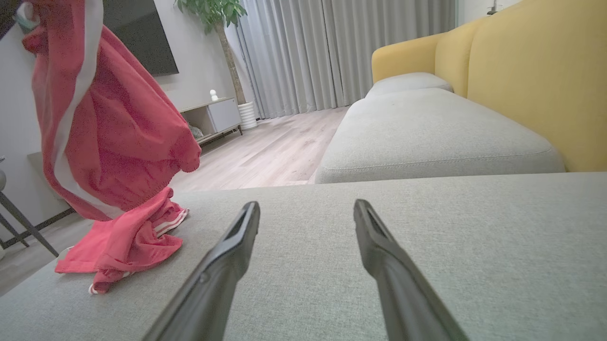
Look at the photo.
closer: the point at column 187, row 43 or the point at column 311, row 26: point at column 187, row 43
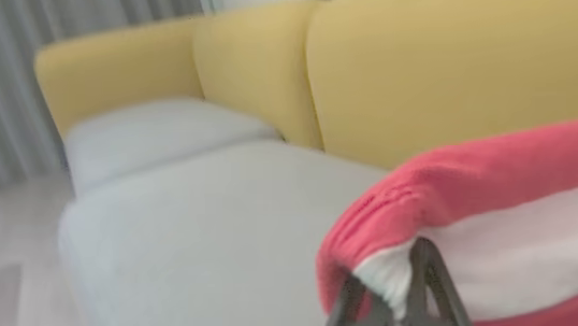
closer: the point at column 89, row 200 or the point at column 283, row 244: point at column 283, row 244
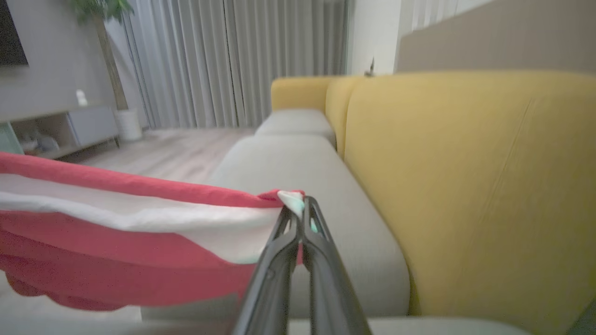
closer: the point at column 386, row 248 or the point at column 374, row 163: point at column 386, row 248
